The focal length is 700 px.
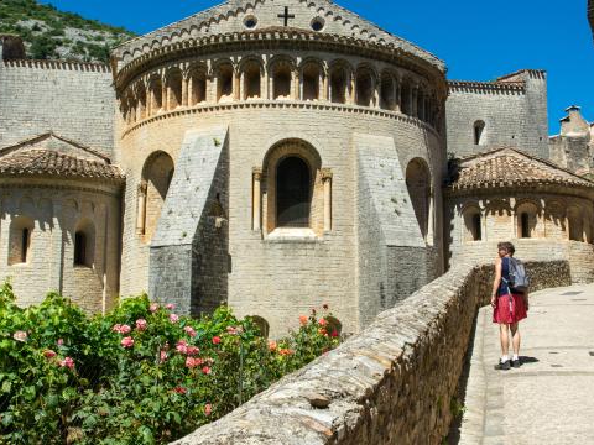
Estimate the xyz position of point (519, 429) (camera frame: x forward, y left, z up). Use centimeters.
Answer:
(677, -217, -203)

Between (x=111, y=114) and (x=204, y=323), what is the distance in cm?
1815

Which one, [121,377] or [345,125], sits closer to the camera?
[121,377]

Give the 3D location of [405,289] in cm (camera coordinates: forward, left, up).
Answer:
(1808, -281, -175)

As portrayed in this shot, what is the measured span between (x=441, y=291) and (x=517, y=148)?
2336 cm

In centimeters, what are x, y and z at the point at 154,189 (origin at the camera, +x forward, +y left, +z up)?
(2157, 437, 100)

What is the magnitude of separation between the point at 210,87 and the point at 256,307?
6.41m

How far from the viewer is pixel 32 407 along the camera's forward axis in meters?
7.08

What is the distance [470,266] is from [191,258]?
6.71 metres

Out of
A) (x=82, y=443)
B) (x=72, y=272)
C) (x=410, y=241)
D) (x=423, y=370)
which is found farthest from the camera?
(x=72, y=272)

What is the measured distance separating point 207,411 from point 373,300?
35.2ft

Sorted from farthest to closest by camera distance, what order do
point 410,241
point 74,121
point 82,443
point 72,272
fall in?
point 74,121, point 72,272, point 410,241, point 82,443

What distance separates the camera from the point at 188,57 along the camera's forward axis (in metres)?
20.2

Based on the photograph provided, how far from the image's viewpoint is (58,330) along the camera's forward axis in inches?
354

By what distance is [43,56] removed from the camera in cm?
7888

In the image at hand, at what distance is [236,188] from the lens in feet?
63.2

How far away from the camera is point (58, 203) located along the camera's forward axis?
21682 mm

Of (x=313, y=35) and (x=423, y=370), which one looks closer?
(x=423, y=370)

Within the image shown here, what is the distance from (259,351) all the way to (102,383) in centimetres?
241

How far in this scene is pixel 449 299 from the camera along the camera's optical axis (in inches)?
340

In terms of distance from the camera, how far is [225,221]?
18.9 meters

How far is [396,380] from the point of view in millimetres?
4322

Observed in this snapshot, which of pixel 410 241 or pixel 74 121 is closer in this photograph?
pixel 410 241
